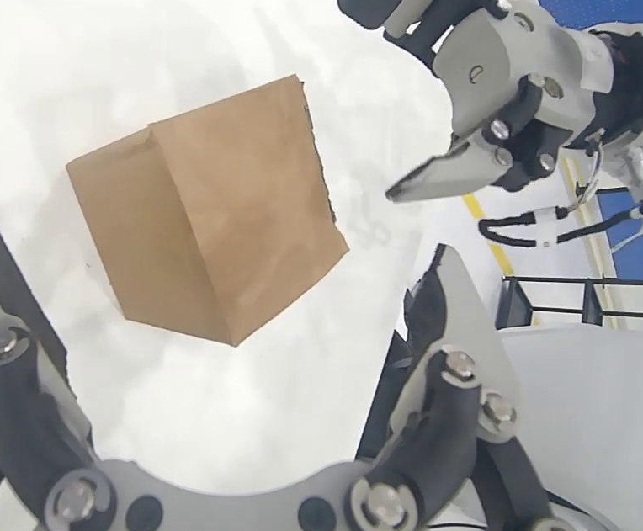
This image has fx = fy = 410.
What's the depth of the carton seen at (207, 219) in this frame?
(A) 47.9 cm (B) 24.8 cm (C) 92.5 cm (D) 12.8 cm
D
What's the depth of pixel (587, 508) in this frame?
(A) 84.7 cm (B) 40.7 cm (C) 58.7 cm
B
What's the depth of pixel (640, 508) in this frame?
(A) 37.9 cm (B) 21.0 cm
A
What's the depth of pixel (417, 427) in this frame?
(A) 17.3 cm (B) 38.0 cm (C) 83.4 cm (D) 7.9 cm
D
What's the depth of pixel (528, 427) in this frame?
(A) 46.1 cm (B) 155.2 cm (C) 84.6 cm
A
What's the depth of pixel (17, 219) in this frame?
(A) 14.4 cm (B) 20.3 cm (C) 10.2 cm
A
